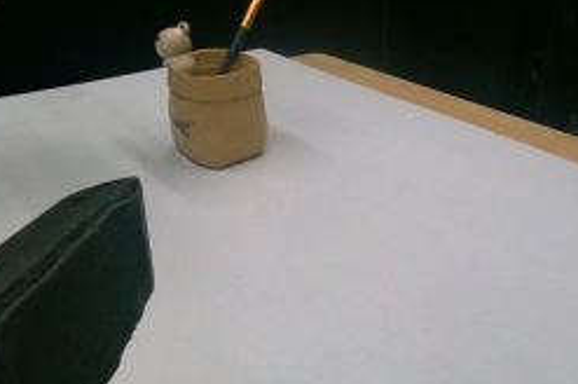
### The small tan cup near column 218, row 118: how wide?
7.4 centimeters

### What is the distance between the camera and the small tan cup near column 218, row 118?
38.8 centimeters

